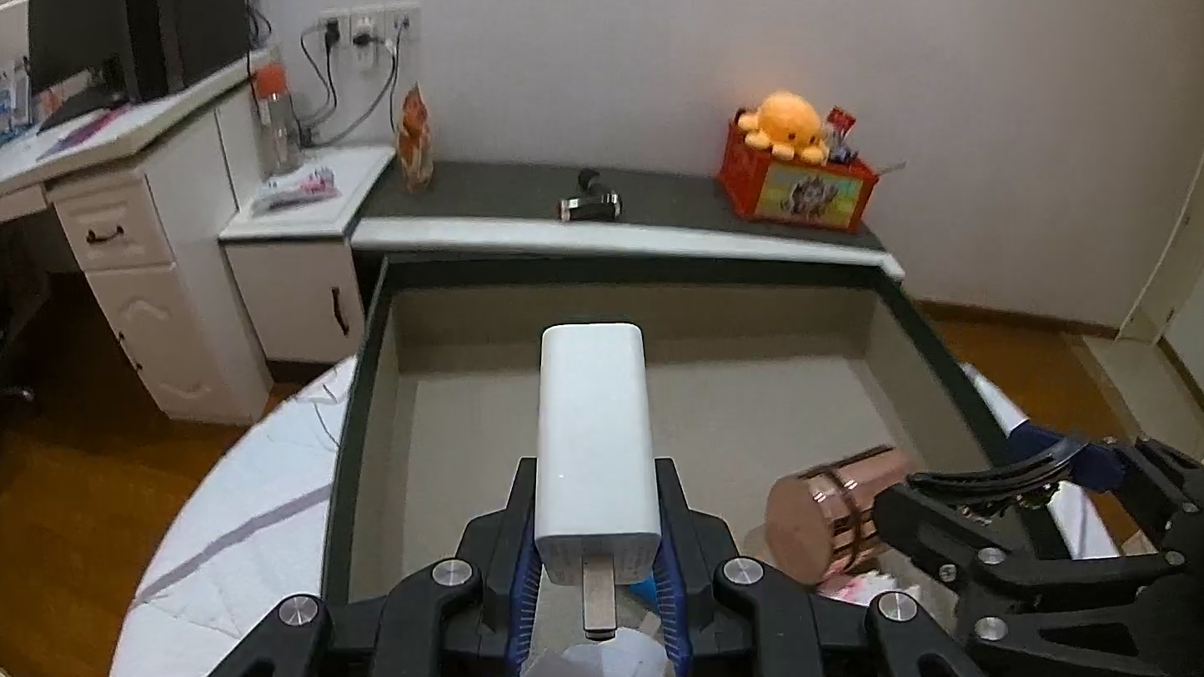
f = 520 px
1. How wide does the hand have to open to take the charger?
2.2cm
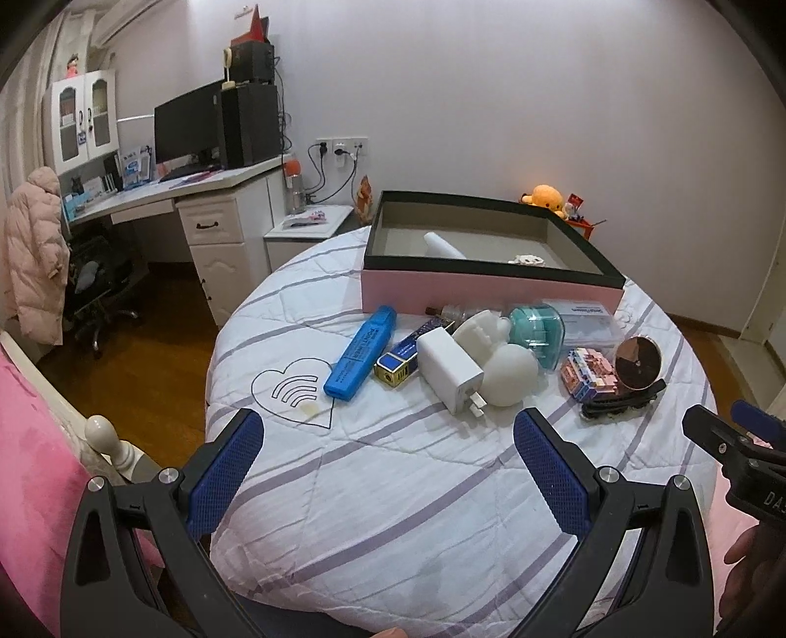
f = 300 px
2. How wide does the hand have to open to take the blue marker?
2.5cm
